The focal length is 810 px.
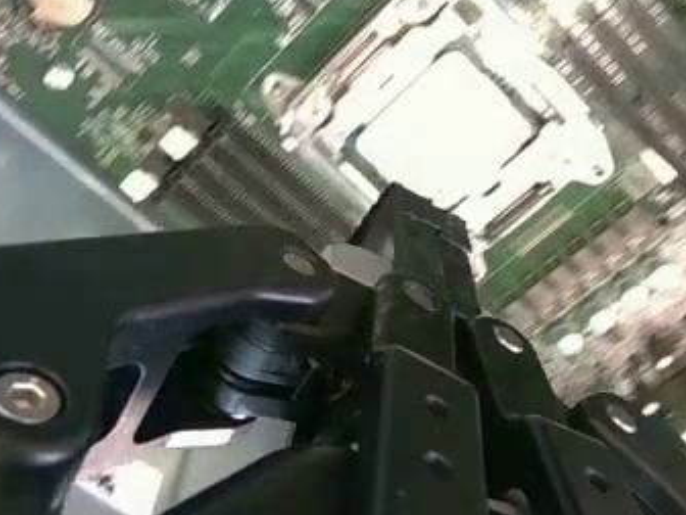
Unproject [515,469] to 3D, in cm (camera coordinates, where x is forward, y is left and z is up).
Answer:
(10.2, -2.2, -2.7)

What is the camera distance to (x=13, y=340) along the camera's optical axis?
7.8 cm

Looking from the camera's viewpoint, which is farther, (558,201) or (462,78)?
(558,201)

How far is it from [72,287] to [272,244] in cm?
3.5

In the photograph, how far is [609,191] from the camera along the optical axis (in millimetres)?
277

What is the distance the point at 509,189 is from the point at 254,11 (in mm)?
100

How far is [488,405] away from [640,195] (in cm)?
19.0

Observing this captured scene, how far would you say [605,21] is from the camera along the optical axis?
0.248 metres

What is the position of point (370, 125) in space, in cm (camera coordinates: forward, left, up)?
(26.1, -0.9, 4.2)

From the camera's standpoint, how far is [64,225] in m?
0.252

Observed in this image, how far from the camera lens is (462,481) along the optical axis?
0.084m

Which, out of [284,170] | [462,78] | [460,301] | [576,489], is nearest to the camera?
[576,489]

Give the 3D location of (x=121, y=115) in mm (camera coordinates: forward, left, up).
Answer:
(271, 73, 47)

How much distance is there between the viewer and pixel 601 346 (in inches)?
12.09

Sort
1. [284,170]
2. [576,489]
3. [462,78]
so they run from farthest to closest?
[284,170]
[462,78]
[576,489]

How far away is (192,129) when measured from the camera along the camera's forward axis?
0.254 m

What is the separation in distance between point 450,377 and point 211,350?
0.106 feet

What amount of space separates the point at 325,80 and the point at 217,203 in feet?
0.192

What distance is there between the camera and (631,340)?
1.001 ft

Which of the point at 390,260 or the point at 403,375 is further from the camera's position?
the point at 390,260

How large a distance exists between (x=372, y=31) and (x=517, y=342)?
0.146 metres

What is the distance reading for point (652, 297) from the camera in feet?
0.970

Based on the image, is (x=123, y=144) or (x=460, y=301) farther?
(x=123, y=144)
